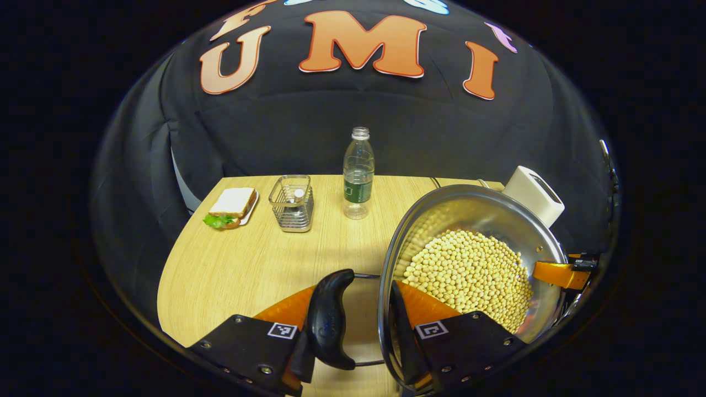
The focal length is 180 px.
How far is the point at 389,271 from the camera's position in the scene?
10.3 cm

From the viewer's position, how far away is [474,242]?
0.179 meters

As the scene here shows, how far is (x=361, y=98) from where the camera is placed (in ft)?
1.359

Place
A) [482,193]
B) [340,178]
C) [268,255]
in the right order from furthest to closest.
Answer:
[340,178], [268,255], [482,193]

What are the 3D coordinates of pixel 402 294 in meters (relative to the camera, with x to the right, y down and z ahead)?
(0.036, 0.075, 0.105)

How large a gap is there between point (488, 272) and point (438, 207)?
117mm

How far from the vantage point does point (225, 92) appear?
0.324 m

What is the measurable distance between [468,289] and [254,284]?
0.352m

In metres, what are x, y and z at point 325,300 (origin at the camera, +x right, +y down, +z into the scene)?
(-0.016, 0.068, 0.091)

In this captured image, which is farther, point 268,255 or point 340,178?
point 340,178

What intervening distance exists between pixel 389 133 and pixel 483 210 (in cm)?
40.6

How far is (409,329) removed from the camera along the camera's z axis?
6.5 centimetres

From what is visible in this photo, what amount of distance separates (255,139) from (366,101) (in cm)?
36.9

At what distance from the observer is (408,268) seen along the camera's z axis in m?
0.157

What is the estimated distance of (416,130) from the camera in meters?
0.487

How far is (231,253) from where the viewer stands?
0.321 m

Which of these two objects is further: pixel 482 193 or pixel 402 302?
pixel 482 193

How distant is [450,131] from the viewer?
1.590 ft

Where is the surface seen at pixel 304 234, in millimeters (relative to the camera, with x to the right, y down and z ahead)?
(-110, 87, 385)

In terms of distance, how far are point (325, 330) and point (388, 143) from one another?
0.547 metres

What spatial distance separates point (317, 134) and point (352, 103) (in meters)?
0.149

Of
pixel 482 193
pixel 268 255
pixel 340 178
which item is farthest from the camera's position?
pixel 340 178

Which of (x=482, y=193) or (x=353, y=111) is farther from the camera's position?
(x=353, y=111)
